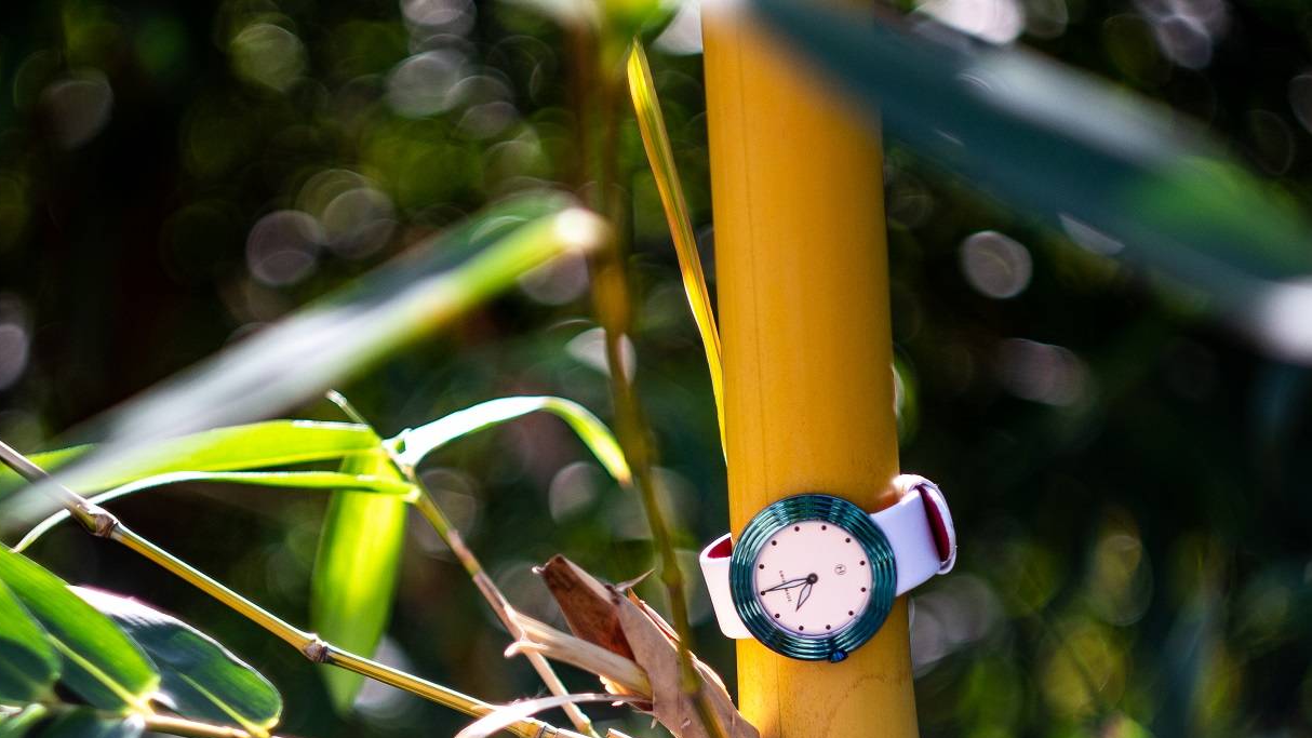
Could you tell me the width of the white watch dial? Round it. 1 in.
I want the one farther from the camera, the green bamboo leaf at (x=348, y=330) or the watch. The watch.
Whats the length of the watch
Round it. 2 in.
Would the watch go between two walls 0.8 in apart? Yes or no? No.
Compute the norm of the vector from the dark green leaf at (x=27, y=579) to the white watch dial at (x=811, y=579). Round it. 7 in.
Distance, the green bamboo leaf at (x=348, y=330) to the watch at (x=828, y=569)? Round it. 5 in.
